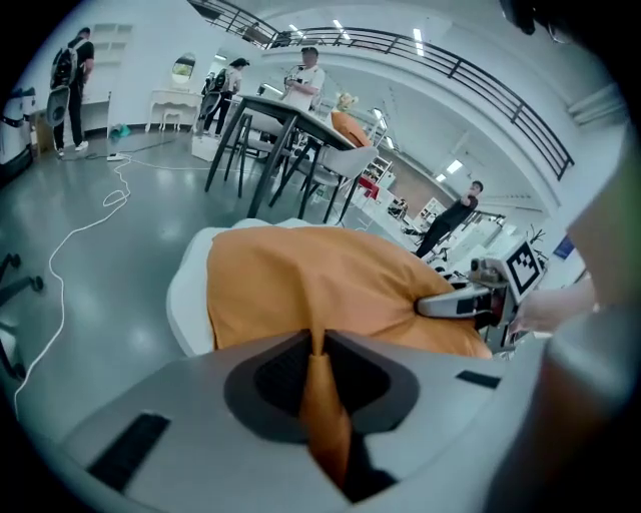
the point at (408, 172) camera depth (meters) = 5.450
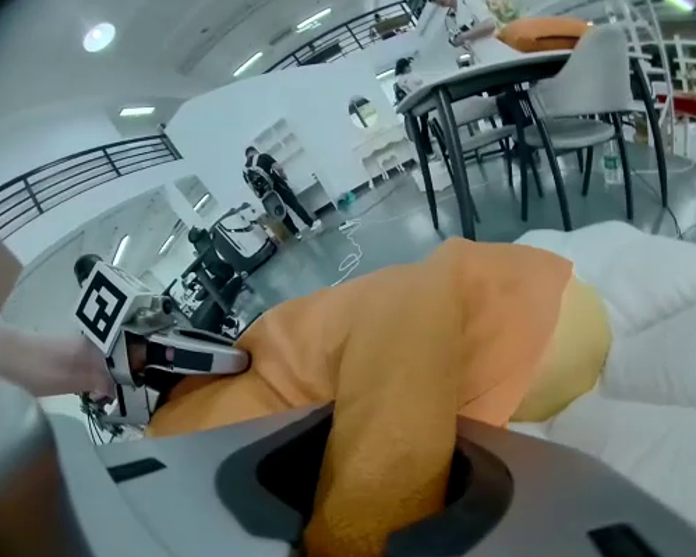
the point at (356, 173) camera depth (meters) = 3.822
